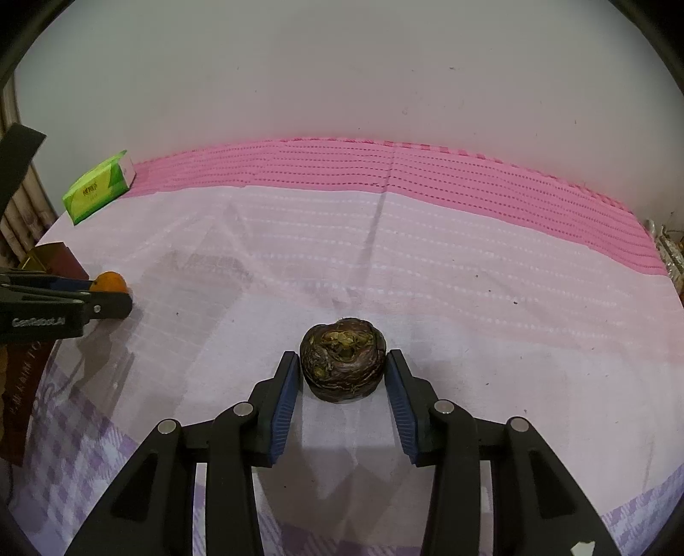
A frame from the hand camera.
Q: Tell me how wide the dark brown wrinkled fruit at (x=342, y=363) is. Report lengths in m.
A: Roughly 0.038 m
